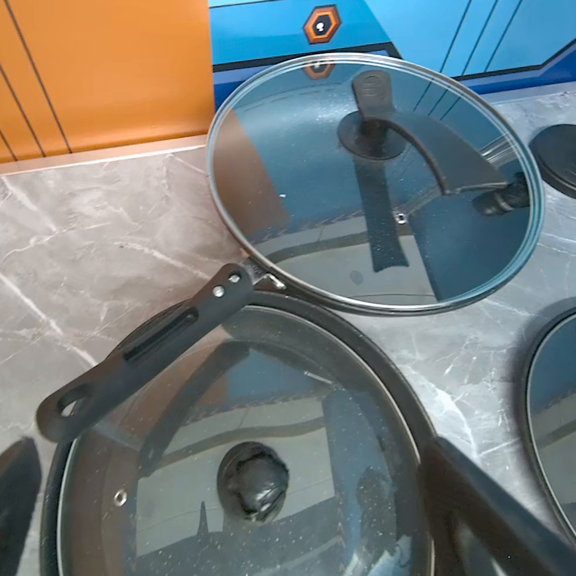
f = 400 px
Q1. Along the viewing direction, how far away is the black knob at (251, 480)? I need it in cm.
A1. Close to 24.0 cm.

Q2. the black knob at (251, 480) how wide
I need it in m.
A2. Somewhere near 0.043 m.

